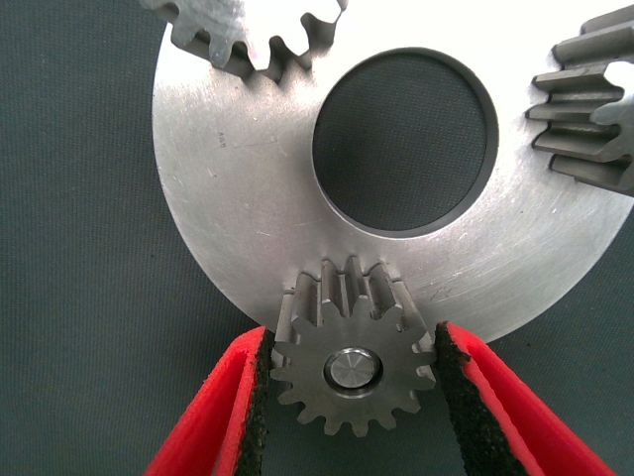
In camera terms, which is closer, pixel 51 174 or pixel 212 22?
pixel 212 22

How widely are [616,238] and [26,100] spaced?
180mm

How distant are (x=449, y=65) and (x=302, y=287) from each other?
72mm

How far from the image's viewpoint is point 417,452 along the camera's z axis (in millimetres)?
148

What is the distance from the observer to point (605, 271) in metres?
0.12

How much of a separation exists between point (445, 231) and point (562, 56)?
0.171ft

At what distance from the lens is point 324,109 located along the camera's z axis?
0.346 ft

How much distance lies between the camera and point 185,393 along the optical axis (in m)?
0.14

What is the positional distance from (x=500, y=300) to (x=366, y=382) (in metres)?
0.05

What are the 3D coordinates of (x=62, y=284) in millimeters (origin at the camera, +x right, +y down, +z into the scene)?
(-84, 13, 123)

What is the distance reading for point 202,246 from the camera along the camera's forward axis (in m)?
0.11

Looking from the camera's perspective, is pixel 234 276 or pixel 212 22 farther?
pixel 234 276

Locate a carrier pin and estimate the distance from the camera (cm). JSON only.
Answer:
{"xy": [352, 372], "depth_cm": 9.3}

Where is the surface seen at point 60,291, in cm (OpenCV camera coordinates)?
(-8.5, 1.5, 12.4)

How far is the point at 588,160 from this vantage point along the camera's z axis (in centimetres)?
8.8

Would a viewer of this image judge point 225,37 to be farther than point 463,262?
No

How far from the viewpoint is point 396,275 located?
11.7 centimetres

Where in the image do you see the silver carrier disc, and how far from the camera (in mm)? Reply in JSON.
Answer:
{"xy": [238, 198], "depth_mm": 108}

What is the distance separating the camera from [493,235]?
0.11 m
